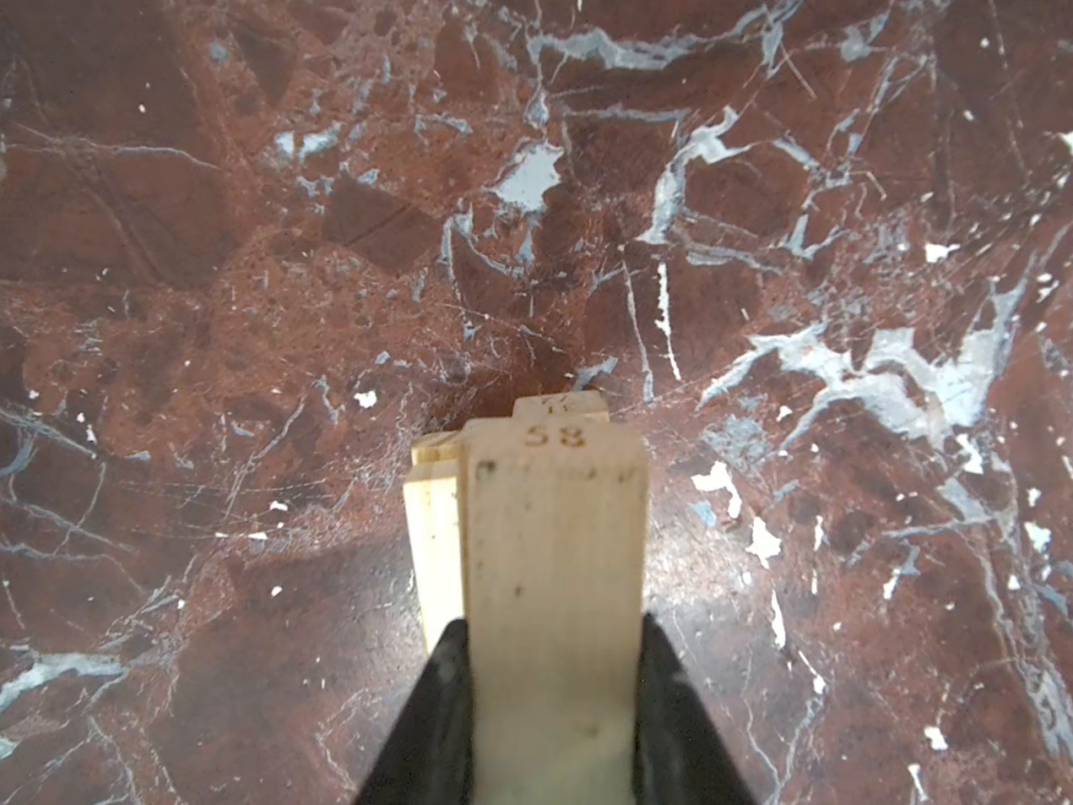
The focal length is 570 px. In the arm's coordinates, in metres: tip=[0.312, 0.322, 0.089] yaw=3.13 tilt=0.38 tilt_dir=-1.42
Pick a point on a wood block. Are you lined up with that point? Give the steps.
Wood block: pixel (550, 512)
Spot straight below the gripper: (538, 647)
Gap right in the picture ≈ 0.003 m
Gap up in the picture ≈ 0.027 m
Picture right, in the arm's axes = (cos(yaw), sin(yaw)) = (cos(3.13), sin(3.13)) = (-1.000, 0.012)
Picture up, in the arm's axes = (-sin(yaw), cos(yaw)) = (-0.012, -1.000)
Move = gap right × picture right + gap up × picture up = 0.003 × (-1.000, 0.012) + 0.027 × (-0.012, -1.000) = (-0.003, -0.027) m
New position = tip + move = (0.312, 0.322) + (-0.003, -0.027) = (0.309, 0.295) m
Distance to move = √((-0.003)² + (-0.027)²) = 0.027 m
Lined up (within 0.02 m)? 0.027 ≥ 0.02, so no
